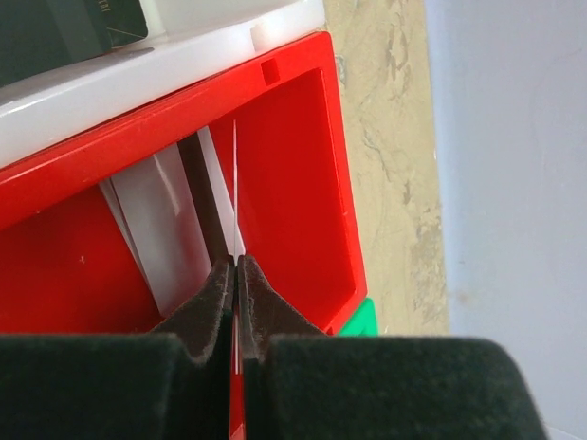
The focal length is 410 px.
whats the distance gripper tips -> the green bin at x=357, y=322
(in inches) Answer in a sentence.
The separation between the fingertips and the green bin at x=357, y=322 measures 3.0 inches.

Sideways adjustment for the silver-grey card at x=157, y=222 (inches)? Answer in a sentence.
Laterally, the silver-grey card at x=157, y=222 lies away from the gripper tips by 1.4 inches left.

Is the white bin at x=67, y=108 positioned to the left or right of the gripper in this frame? Answer in a sentence.
With respect to the fingers, the white bin at x=67, y=108 is located on the left.

Teleop check — nudging the hand 1 inch forward, would it still be short of the black card at x=29, y=23?
yep

sideways move needed to align with the black card at x=29, y=23 (inches)? Answer in a sentence.
To line the gripper up with the black card at x=29, y=23, it needs to move 2.7 inches left.

Distance the end effector must still advance to draw level with the red bin at x=285, y=113 (inches)? Answer in a sentence.
To be level with the red bin at x=285, y=113, the gripper must still advance 2.0 inches.

How far ahead of the fingertips, along the approach axis, is the thin card at x=235, y=198 (inches)? Answer in a sentence.
Measured along the approach axis, the fingertips are short of the thin card at x=235, y=198 by 2.3 inches.

Is the thin card at x=235, y=198 within 1.6 inches of the gripper's line of approach?
yep

